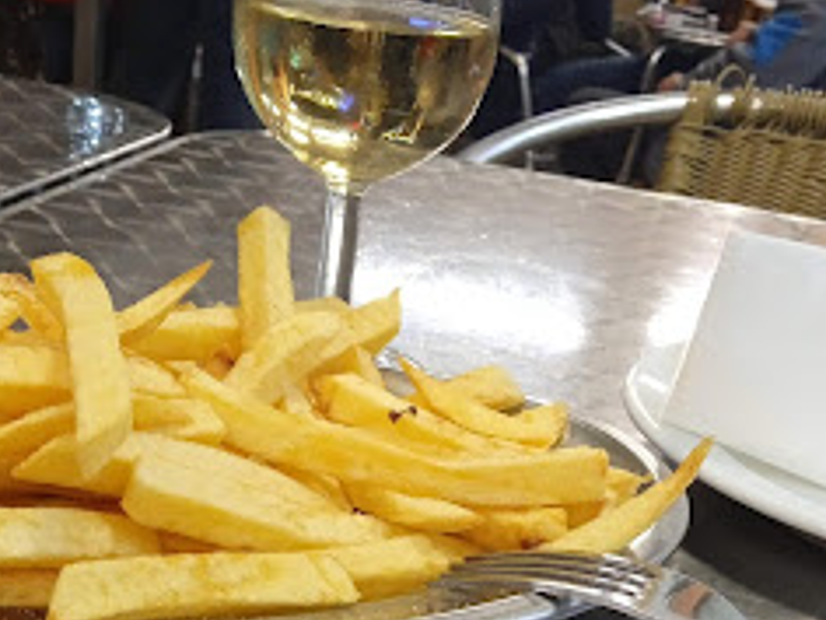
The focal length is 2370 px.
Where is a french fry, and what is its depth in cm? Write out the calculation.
Location: (404, 464)
Edge pixels: (190, 387), (600, 492)
Apparent size = √((600 − 190)² + (492 − 387)²) = 423 px
Physical size ≈ 9.7 cm
Depth = focal length × physical size ÷ apparent size = 2370 × 9.7 ÷ 423 = 54.3 cm
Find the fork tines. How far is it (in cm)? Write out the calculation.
Location: (558, 572)
Edge pixels: (449, 572), (656, 572)
Apparent size = 656 − 449 = 207 px
Physical size ≈ 4.7 cm
Depth = focal length × physical size ÷ apparent size = 2370 × 4.7 ÷ 207 = 53.8 cm
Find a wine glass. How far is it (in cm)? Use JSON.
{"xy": [362, 54], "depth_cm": 63.1}
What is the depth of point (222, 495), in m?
0.53
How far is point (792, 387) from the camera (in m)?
0.59
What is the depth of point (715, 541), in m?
0.60
